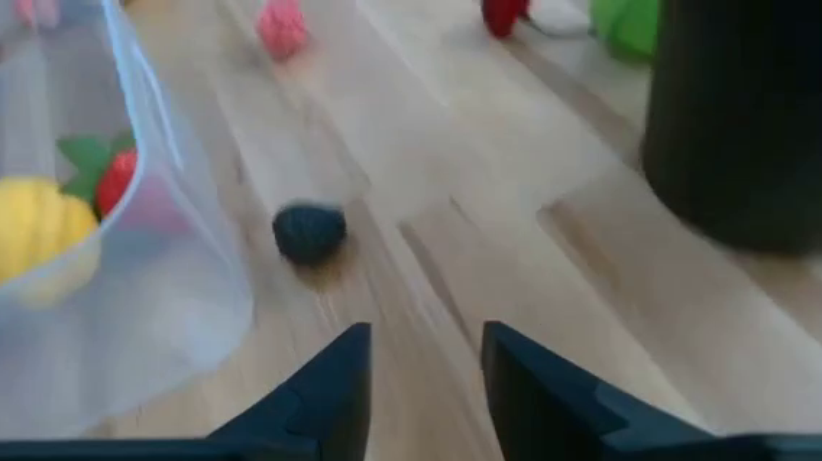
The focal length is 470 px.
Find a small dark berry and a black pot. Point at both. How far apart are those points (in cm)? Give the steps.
Small dark berry: at (310, 224), depth ~ 17.5 cm
Black pot: at (744, 120), depth ~ 12.8 cm
Difference in the image plane ~ 12.9 cm
Depth difference = 17.5 - 12.8 = 4.7 cm
Total distance = sqrt(difference in the image plane**2 + depth difference**2) = sqrt(12.9**2 + 4.7**2) = 13.7 cm
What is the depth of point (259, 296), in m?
0.182
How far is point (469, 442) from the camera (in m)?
0.145
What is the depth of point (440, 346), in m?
0.162
